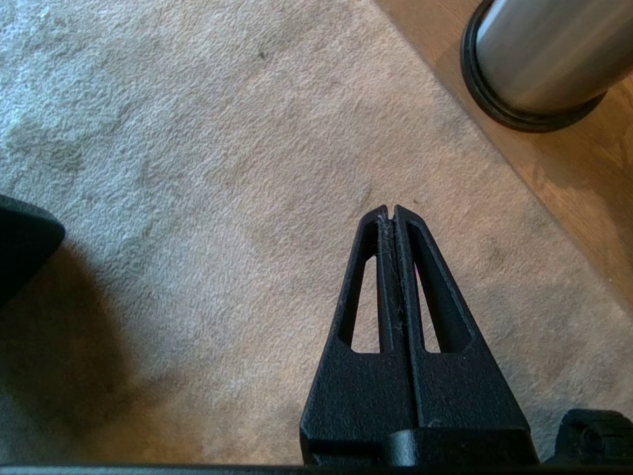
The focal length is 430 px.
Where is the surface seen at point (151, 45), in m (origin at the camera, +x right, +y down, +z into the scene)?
(-0.246, -0.288, 0.674)

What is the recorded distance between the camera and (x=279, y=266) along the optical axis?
64.6cm

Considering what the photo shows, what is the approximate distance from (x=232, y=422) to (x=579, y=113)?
686 millimetres

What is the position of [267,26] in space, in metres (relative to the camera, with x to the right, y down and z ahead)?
(-0.073, -0.318, 0.665)

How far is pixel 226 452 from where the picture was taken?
640mm

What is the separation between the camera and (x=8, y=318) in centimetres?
67.7

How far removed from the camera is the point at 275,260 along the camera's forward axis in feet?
2.12

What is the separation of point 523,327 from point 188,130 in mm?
579

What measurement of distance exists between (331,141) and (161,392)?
1.473ft

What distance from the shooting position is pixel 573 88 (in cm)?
50.7

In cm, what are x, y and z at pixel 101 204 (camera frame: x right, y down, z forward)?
(-31.7, -4.9, 67.0)

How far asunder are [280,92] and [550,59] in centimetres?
37.0

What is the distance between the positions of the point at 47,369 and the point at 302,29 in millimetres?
634

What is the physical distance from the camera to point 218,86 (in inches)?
26.17

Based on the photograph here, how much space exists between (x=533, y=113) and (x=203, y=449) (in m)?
0.69

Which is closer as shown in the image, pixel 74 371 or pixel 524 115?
pixel 524 115

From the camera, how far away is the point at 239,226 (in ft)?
2.14

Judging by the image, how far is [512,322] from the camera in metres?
0.62

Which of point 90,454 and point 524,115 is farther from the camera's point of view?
point 90,454

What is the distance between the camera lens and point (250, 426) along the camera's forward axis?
64.1 cm
